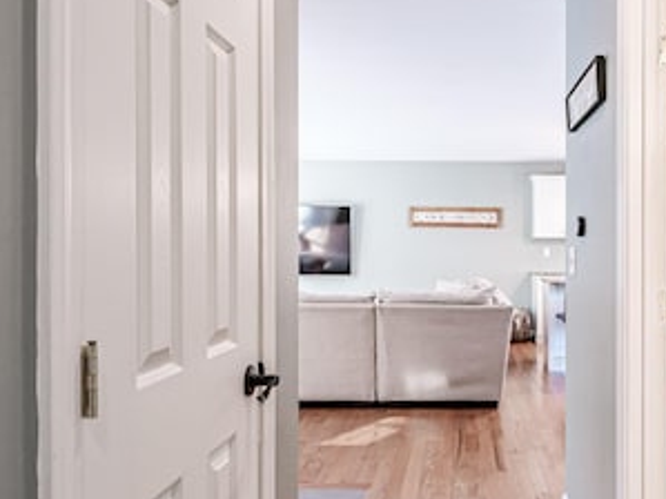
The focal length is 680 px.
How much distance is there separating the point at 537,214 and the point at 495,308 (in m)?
4.02

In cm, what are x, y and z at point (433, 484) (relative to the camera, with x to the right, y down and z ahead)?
(52, 119, 340)

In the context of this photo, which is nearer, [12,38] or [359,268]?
[12,38]

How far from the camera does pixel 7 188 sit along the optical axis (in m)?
0.80

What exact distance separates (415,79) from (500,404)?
2.53 meters

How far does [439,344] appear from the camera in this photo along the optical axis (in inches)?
199

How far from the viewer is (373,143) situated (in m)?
7.76

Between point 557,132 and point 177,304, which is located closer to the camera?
point 177,304

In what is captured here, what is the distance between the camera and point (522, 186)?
875 cm

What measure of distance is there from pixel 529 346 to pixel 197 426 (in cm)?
733

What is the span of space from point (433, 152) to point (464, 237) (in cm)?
129

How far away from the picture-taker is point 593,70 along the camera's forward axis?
2175 mm

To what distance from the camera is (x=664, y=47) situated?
5.86 feet

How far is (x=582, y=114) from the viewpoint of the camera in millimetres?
2412

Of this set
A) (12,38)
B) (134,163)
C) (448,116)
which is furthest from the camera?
(448,116)

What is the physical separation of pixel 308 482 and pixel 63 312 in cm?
290

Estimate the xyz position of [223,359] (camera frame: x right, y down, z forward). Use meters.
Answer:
(-0.20, 0.21, 1.37)

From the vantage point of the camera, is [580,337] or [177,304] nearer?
[177,304]

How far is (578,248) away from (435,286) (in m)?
6.29

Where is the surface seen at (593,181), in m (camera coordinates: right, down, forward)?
(0.93, -0.24, 2.30)

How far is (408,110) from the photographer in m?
5.88

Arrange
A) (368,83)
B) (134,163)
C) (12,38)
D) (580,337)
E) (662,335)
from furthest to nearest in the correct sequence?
(368,83)
(580,337)
(662,335)
(134,163)
(12,38)

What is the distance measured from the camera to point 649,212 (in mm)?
1778
